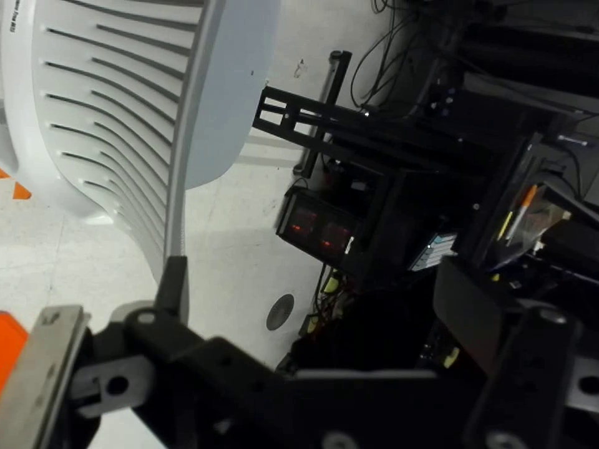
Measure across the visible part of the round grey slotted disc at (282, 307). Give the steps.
Real size ≈ 22.4 cm
Endpoints: (269, 330), (291, 294)
Size in the image = √((291 − 269)² + (330 − 294)²) = 42 px
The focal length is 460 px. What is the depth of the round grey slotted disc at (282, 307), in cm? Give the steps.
Distance = focal length × real size / size in the image = 460 × 22.4 / 42 = 245.3 cm
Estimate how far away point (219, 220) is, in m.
1.804
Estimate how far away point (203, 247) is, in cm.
180.5
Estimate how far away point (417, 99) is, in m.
2.040
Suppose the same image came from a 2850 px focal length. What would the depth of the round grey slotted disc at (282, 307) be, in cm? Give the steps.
Distance = focal length × real size / size in the image = 2850 × 22.4 / 42 = 1520.0 cm
